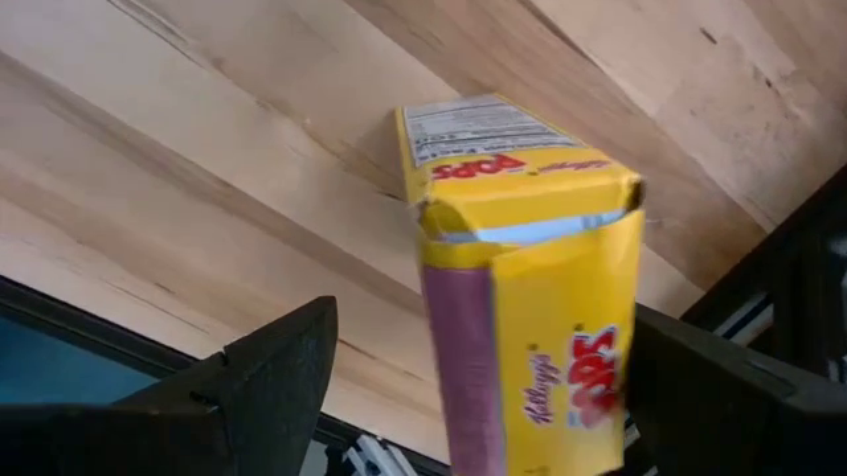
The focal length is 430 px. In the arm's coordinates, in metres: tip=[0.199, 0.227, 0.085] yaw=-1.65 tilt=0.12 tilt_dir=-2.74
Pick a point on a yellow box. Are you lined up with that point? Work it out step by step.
Yellow box: at (531, 265)
Spot straight below the gripper: (473, 311)
Offset right in the image ≈ 0.005 m
Offset up in the image ≈ 0.030 m
Image right, in the arm's axes = (cos(yaw), sin(yaw)) = (cos(-1.65), sin(-1.65)) = (-0.079, -0.997)
Image up, in the arm's axes = (-sin(yaw), cos(yaw)) = (0.997, -0.079)
Move = offset right × image right + offset up × image up = 0.005 × (-0.079, -0.997) + 0.030 × (0.997, -0.079) = (0.030, -0.007) m
Goal = tip + move = (0.199, 0.227) + (0.030, -0.007) = (0.229, 0.220) m
Distance to move = √(0.030² + (-0.007)²) = 0.031 m
Lined up (within 0.02 m)? 0.031 ≥ 0.02, so no
